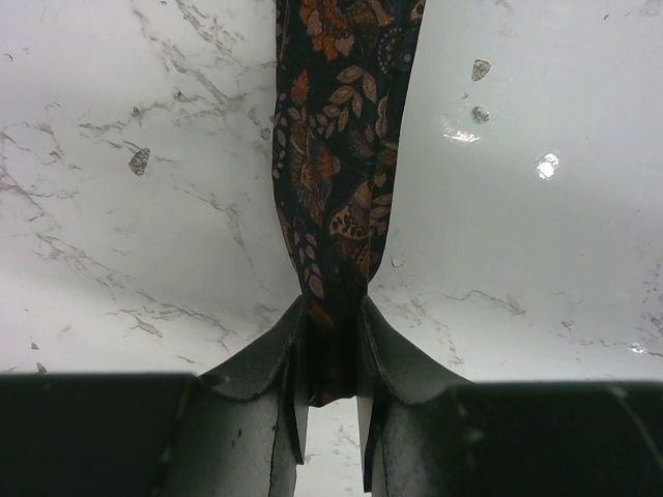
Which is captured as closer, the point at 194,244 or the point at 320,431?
the point at 194,244

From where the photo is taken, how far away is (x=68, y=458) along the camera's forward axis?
3.0 centimetres

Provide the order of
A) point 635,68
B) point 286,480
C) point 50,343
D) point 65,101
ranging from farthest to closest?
point 50,343 → point 65,101 → point 635,68 → point 286,480

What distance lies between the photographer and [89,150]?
5.34 inches

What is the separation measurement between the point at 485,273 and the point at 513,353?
38mm

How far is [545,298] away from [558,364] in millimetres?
32

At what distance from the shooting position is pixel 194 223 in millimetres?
144

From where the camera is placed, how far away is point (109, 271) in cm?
15.9

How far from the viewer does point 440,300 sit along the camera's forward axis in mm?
147

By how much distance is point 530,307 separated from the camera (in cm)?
14.5

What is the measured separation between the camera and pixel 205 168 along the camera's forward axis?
13.4 centimetres

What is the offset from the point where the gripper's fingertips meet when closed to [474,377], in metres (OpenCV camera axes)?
(0.057, 0.033, 0.013)

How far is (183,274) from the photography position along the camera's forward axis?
6.11 inches

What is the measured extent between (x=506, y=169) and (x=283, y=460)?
0.100 m

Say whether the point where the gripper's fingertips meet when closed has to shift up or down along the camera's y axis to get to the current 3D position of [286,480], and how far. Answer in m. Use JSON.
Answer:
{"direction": "down", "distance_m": 0.029}

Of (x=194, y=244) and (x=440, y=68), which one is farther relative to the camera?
(x=194, y=244)

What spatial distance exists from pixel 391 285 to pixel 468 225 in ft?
0.113

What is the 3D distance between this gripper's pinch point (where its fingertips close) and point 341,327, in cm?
2.1

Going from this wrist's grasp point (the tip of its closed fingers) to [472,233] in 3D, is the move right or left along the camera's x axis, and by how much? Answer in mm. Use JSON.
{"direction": "right", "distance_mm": 46}

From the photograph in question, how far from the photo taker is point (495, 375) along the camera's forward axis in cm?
16.1

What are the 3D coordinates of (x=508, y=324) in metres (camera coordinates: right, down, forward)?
(0.063, 0.027, 0.149)

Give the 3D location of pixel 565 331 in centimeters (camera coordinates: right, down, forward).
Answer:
(8.3, 3.0, 14.8)

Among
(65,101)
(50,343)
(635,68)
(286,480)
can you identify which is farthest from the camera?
(50,343)

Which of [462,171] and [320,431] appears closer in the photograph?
[462,171]

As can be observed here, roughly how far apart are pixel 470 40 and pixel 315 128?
48 millimetres

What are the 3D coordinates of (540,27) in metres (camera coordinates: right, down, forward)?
(0.053, -0.058, 0.105)

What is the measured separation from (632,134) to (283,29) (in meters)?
0.103
